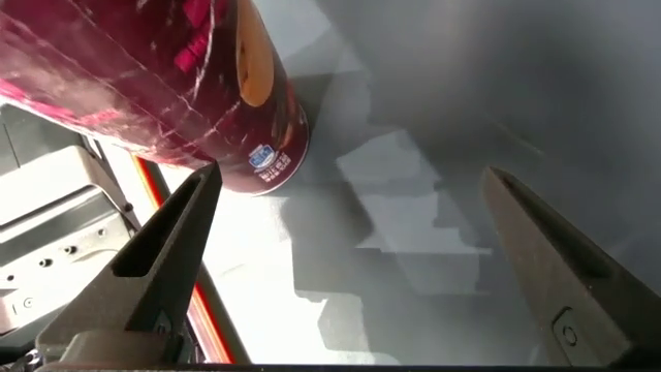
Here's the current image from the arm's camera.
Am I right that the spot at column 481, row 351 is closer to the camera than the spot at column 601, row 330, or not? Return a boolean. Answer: false
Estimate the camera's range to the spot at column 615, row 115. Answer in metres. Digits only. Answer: 0.184
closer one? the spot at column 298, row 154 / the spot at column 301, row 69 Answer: spot at column 298, row 154
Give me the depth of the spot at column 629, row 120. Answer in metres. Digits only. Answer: 0.183
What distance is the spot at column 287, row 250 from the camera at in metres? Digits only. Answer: 0.193
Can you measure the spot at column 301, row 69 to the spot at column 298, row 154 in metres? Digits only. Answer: 0.064
